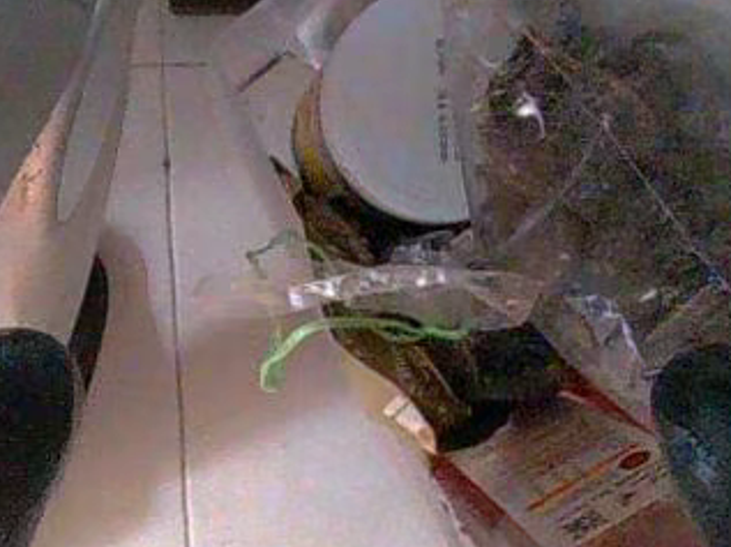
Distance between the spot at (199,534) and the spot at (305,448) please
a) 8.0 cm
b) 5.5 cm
a
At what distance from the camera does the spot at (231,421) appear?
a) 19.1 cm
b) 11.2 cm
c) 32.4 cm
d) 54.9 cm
d
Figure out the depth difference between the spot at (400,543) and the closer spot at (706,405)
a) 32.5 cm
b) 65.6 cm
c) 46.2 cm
c
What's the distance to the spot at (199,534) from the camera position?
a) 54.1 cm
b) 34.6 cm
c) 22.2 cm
a
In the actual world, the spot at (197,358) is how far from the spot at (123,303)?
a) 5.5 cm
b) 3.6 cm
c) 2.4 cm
a
